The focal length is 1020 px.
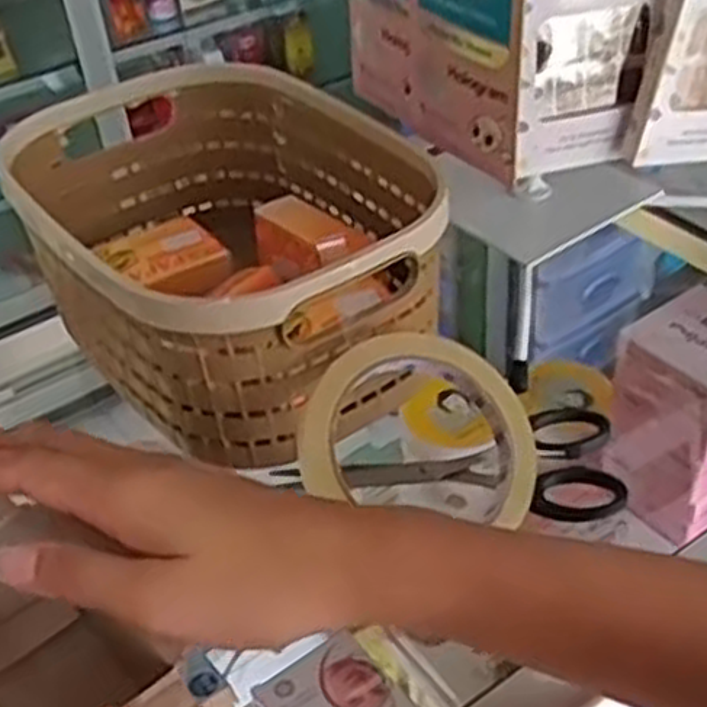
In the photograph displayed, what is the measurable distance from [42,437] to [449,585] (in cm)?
15.3

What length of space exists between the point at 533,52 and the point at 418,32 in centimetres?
7.1

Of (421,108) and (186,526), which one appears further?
(421,108)

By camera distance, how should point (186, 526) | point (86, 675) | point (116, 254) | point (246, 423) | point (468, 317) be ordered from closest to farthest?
point (186, 526), point (86, 675), point (246, 423), point (116, 254), point (468, 317)

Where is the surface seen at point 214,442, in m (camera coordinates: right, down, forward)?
(-0.061, 0.039, 0.449)

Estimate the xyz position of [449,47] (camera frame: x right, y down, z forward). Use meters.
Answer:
(0.044, -0.136, 0.473)

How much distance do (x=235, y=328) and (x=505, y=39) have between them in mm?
168

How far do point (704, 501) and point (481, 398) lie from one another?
0.845 ft

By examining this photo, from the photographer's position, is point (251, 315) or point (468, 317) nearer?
point (251, 315)

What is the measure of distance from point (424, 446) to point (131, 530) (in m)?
0.391

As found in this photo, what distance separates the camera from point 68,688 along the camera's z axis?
1.259 ft

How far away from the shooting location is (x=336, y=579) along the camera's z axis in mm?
306

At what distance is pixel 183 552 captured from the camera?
305 millimetres

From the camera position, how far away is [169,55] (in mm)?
2000

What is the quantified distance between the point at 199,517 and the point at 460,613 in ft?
0.279

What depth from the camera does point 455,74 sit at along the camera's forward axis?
474 millimetres

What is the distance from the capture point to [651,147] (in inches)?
18.52

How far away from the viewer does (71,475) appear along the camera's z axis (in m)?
0.327

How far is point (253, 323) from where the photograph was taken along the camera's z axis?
1.327 feet

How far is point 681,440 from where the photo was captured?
1.964 ft

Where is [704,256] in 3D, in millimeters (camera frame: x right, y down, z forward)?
(205, -56, 593)

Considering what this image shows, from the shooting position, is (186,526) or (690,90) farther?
(690,90)

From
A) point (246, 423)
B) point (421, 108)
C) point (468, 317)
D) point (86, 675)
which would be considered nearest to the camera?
point (86, 675)
